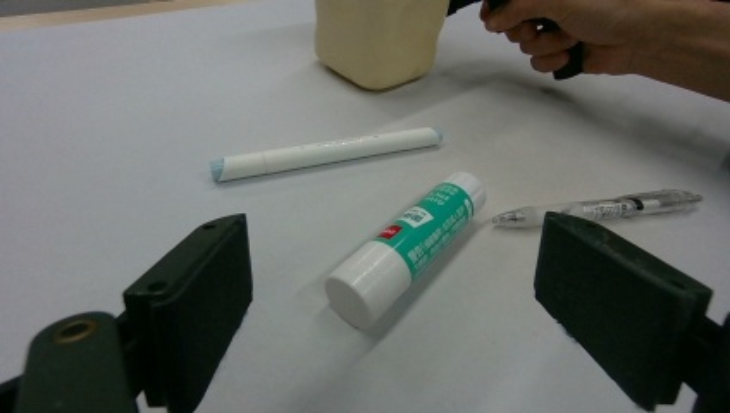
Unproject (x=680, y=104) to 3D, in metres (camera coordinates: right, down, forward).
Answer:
(0.308, -0.100, 0.361)

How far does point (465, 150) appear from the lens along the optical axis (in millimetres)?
260

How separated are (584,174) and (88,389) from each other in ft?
0.929

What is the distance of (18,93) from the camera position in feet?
0.803

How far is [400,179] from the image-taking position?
0.227 m

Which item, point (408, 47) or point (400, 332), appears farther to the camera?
point (408, 47)

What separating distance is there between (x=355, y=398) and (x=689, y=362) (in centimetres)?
10.2

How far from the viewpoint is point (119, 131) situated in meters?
0.229

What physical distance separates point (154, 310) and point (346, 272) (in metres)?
0.090

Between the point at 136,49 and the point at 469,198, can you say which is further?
the point at 136,49

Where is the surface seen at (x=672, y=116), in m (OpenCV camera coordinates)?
(0.283, -0.084, 0.340)

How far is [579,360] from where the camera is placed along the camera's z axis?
0.156 metres

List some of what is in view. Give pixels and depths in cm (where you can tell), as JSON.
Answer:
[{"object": "clear pen", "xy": [605, 207]}, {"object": "glue stick", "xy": [405, 250], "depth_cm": 15.6}, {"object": "white marker", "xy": [329, 154], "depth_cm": 22.3}]

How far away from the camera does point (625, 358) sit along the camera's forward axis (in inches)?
2.86

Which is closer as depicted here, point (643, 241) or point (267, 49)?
point (643, 241)

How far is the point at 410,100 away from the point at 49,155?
0.787ft

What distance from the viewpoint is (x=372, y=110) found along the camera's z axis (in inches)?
11.12

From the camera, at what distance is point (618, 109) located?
337mm
